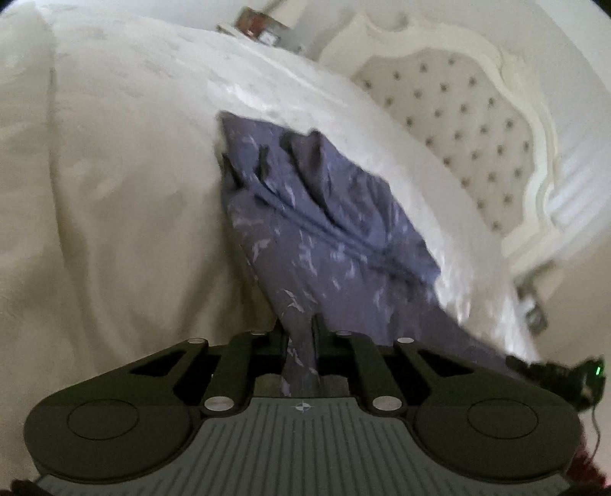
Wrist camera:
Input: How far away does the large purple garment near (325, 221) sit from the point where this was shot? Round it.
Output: Approximately 40cm.
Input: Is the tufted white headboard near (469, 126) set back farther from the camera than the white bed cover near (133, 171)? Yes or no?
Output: Yes.
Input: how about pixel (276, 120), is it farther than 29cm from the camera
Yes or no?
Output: Yes.
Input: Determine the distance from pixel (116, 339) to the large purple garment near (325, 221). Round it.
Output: Approximately 31cm.
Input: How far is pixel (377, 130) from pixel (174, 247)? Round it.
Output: Approximately 109cm.
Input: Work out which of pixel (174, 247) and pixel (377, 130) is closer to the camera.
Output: Pixel (174, 247).
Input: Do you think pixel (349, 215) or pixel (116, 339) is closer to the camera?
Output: Pixel (116, 339).
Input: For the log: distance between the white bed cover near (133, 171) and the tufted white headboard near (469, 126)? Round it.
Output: Approximately 161cm.
